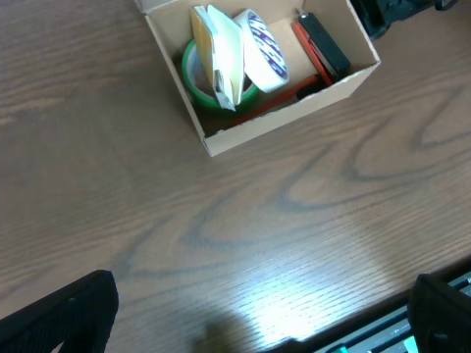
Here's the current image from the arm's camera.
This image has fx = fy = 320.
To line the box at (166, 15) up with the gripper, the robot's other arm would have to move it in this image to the right.
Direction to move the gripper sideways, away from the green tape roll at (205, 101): right.
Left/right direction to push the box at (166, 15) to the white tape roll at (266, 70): right.
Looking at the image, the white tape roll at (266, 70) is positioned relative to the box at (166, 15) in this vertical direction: down.
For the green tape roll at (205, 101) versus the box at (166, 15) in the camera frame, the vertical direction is down.
